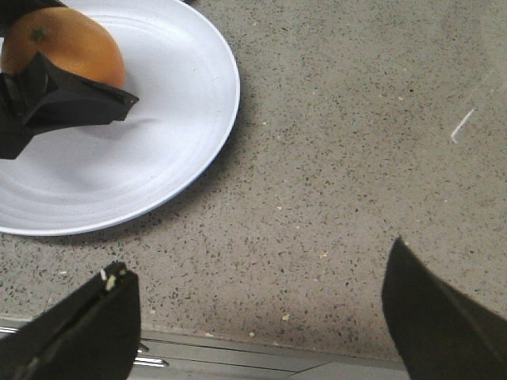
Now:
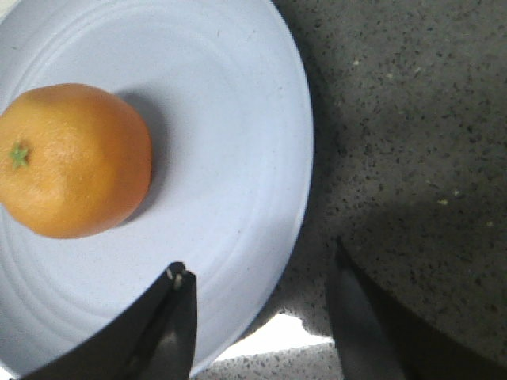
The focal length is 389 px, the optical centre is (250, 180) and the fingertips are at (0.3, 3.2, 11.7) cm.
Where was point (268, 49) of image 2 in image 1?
[222, 88]
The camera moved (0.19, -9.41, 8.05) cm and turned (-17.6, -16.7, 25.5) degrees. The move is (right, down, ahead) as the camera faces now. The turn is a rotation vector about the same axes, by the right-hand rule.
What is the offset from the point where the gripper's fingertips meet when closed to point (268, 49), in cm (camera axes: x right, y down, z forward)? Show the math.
In image 1: (222, 88)
Lens distortion: small
Without the rotation = (222, 88) rotated by (17.6, 16.7, -25.5) degrees = (266, -52)
Parallax in y = -52 - 49 = -101 px
Pixels from centre = -52 - 180 = -232 px
Depth = (focal length * move down - pixels from centre * move ahead) / parallax = (389 * (-9.41) - (-232) * 8.05) / (-101) = (-3660.49 - (-1867.6)) / (-101) = -1792.89 / (-101) = 17.8 cm
Right of the camera = (x - centre x) * depth / focal length = (268 - 250) * 17.8 / 389 = 0.8 cm
Down from the camera = (y - centre y) * depth / focal length = (49 - 180) * 17.8 / 389 = -6.0 cm
Offset = (right, down, depth) - fingertips = (0.8, -6.0, 17.8) - (0.3, 3.2, 11.7) = (0.5, -9.2, 6.1) cm
Between the fingers? no
